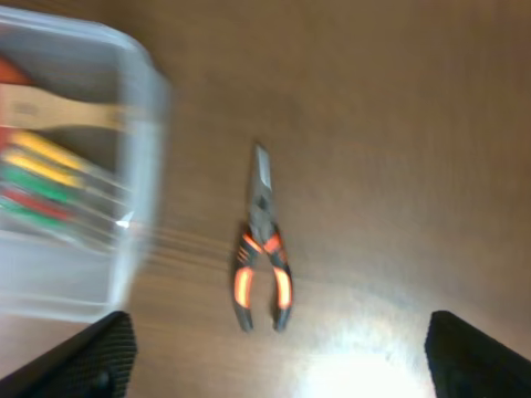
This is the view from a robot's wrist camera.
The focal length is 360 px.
**Question:** To shift a digital zoom from framing the wooden handle at 29,108 to framing the orange-and-black pliers at 260,241, which horizontal direction must the view pan in the image, right or left?
**Answer:** right

**Question:** Which way could the orange-and-black pliers at 260,241 slide in the image and risk hitting the wooden handle at 29,108, right or left?
**Answer:** left

**Question:** Were the container at 7,265 exchanged with an item placed at the very middle of the picture, in which direction, left or right, would the container at 7,265 be carried?
**Answer:** right

